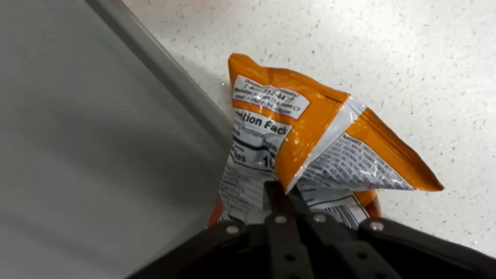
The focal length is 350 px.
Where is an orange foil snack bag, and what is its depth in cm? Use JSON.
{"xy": [314, 143], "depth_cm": 15.3}
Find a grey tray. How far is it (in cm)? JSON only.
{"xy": [70, 146], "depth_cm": 27.0}
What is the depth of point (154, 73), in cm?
25.1
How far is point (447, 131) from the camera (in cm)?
26.1
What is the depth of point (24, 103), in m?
0.26
